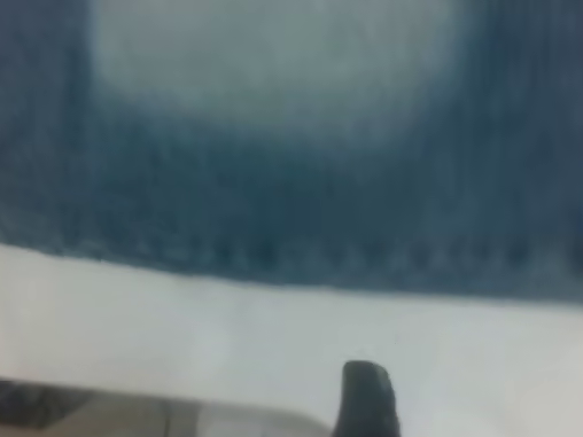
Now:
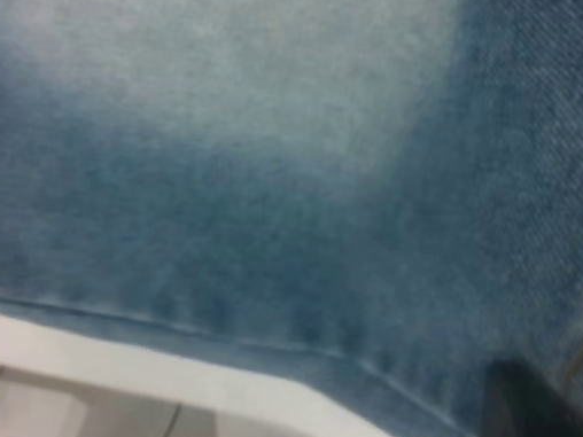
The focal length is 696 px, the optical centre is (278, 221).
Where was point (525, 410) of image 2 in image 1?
on the gripper
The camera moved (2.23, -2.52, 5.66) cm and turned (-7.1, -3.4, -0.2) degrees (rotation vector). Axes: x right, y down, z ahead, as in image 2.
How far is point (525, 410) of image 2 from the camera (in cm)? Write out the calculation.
Same point in image 1: it moves with the camera, so can't triangulate
Estimated depth: about 10.4 cm
